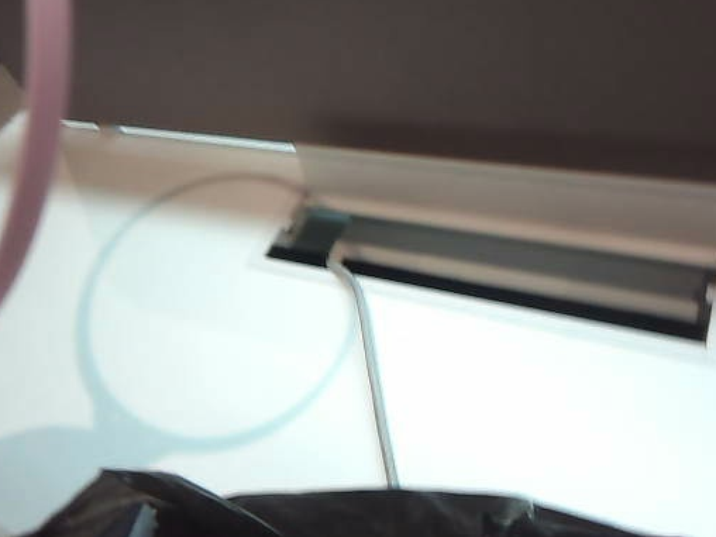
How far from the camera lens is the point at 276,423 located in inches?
19.18

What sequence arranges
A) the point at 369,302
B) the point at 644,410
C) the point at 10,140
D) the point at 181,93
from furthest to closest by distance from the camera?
the point at 10,140 → the point at 181,93 → the point at 369,302 → the point at 644,410

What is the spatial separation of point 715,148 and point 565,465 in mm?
254

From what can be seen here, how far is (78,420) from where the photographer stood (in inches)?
21.36

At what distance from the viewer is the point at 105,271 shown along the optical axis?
0.660m

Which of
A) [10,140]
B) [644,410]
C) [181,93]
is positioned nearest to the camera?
[644,410]

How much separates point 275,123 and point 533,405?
1.259ft

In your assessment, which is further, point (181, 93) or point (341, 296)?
point (181, 93)

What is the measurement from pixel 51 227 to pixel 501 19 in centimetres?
54.5

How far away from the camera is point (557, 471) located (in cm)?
40.5

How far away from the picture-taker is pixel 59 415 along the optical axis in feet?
1.810

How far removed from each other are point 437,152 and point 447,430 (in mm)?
261

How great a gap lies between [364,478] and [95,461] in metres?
0.221

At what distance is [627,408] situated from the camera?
41.8 centimetres

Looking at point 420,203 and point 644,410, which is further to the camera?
point 420,203

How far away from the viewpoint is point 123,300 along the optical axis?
0.622m

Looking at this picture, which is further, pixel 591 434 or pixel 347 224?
pixel 347 224

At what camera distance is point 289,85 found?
602 mm

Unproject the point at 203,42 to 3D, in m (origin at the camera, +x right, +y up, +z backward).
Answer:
(-0.145, 0.212, -0.604)

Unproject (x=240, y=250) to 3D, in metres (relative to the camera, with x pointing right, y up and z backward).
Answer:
(-0.115, 0.018, -0.627)

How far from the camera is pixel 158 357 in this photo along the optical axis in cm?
56.4

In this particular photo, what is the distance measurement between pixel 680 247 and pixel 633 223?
0.038 metres

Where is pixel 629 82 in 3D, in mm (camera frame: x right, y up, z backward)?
(191, 131, -449)
